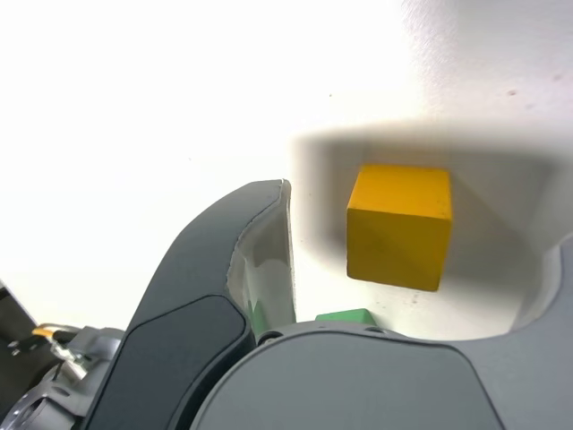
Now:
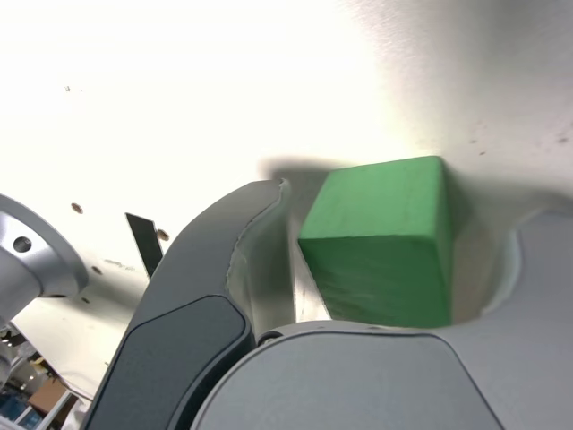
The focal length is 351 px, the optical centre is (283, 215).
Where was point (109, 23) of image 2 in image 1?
hidden
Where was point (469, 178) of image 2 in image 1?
[381, 316]
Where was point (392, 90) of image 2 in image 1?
[332, 283]
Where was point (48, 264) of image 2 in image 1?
hidden
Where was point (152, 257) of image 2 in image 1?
hidden
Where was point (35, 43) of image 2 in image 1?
[152, 263]
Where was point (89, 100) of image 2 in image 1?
hidden
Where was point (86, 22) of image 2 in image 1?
hidden
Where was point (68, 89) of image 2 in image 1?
hidden
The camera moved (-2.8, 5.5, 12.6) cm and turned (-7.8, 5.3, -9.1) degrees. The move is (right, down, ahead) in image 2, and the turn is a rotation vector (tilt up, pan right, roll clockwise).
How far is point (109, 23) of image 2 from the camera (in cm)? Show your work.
Match in image 1: hidden, so can't triangulate
Estimated depth ≈ 12.9 cm
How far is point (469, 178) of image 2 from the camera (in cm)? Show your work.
Match in image 1: (381, 316)
Lens distortion: small
Without the rotation = (381, 316) rotated by (7.8, -5.3, 9.1) degrees = (332, 276)
Disparity in x = 332 - 469 = -137 px
Pixels from centre = 332 - 283 = 49 px
Depth = (focal length · move right - pixels from centre · move ahead) / disparity = (351 · (-2.8) - 49 · 12.6) / (-137) = (-982.8 - 617.4) / (-137) = -1600.2 / (-137) = 11.7 cm
